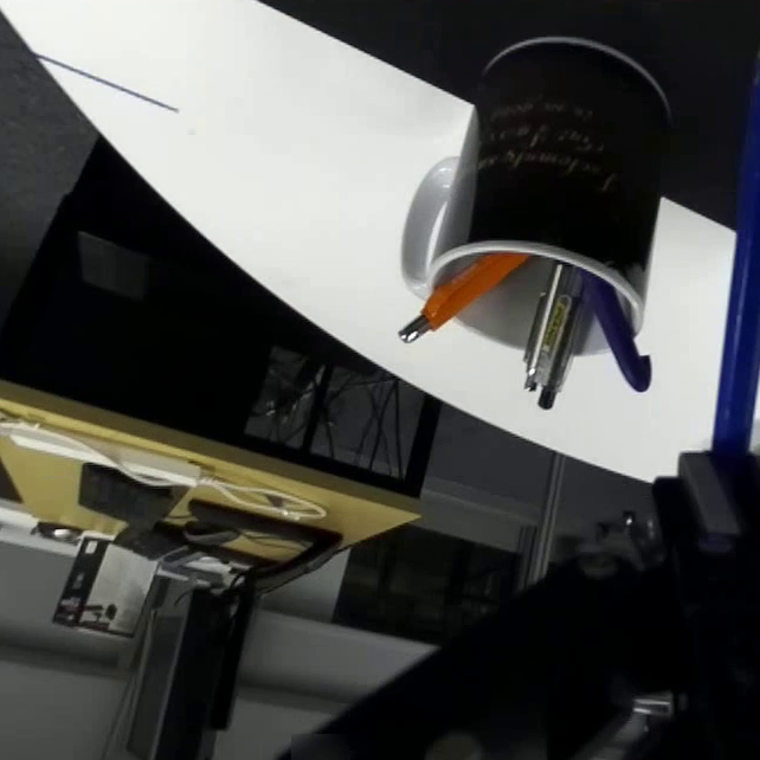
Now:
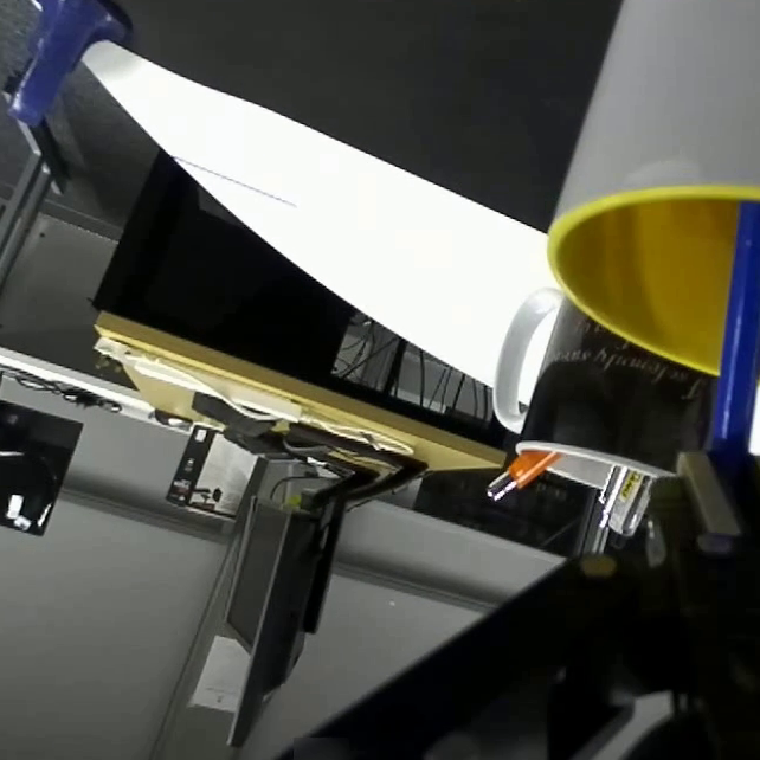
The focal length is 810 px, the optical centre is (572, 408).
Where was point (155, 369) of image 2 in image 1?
[35, 438]
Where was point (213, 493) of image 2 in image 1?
[107, 609]
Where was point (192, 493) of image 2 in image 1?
[82, 610]
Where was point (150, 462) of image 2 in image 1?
[34, 593]
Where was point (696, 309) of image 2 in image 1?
out of view
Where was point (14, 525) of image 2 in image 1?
out of view
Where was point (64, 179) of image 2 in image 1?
out of view
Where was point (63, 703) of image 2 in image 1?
out of view
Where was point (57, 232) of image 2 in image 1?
out of view
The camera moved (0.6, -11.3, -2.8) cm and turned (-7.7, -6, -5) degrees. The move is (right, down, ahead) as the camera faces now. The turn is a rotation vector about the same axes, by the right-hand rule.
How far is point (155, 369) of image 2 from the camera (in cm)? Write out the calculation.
Match in image 1: (35, 438)
Lens distortion: small
Corrected for the turn = (35, 438) rotated by (7.7, 6, 5) degrees = (150, 289)
Disparity in y = 289 − 369 = -80 px
Pixels from centre = 289 − 408 = -119 px
Depth = (focal length × move down − pixels from centre × move ahead) / disparity = (810 × (-11.3) − (-119) × (-2.8)) / (-80) = (-9153 − 333.2) / (-80) = -9486.2 / (-80) = 118.6 cm
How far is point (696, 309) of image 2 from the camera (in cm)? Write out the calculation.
Match in image 1: out of view, so can't triangulate
Depth by eye ≈ 17.7 cm
